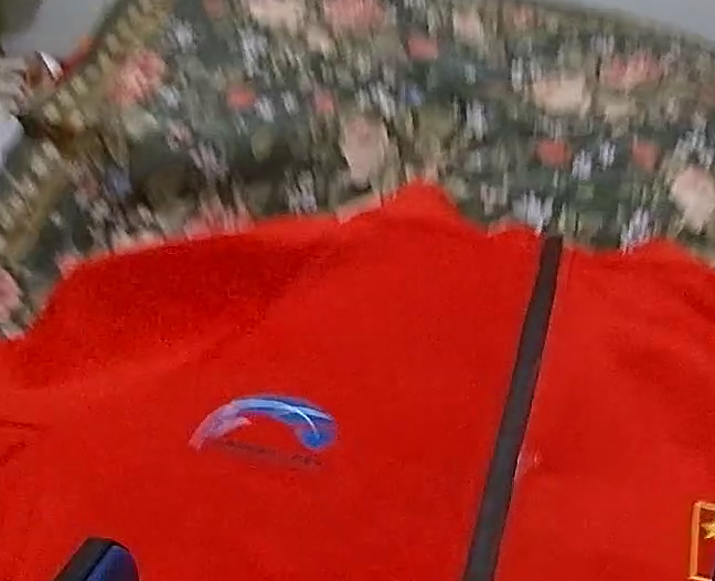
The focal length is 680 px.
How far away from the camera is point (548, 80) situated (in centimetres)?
55.5

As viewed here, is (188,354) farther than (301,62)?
No

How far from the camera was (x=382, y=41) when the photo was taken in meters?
0.587

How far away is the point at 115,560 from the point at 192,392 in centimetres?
21.6

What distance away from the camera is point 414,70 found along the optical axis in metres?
0.570

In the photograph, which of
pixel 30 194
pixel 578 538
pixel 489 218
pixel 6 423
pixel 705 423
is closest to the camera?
pixel 578 538

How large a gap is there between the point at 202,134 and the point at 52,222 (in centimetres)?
14.3

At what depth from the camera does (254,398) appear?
0.301 m

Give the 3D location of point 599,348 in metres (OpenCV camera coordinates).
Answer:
(0.112, 0.026, 0.301)

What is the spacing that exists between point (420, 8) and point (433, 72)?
10.7 cm

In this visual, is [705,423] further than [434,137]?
No

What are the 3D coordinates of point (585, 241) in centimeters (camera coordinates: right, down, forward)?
(14.5, -3.3, 41.7)

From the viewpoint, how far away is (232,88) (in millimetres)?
522

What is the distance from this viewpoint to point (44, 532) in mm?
259

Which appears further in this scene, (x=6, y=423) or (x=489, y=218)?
(x=489, y=218)

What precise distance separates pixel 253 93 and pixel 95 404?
0.298 meters

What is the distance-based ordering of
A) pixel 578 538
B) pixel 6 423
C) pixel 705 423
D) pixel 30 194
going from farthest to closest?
pixel 30 194 → pixel 6 423 → pixel 705 423 → pixel 578 538

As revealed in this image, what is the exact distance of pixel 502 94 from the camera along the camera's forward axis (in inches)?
21.42

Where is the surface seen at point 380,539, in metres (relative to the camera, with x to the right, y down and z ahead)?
(0.008, 0.094, 0.245)

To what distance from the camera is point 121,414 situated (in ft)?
1.014

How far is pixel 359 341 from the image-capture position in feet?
1.043

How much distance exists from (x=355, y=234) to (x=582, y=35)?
385 mm
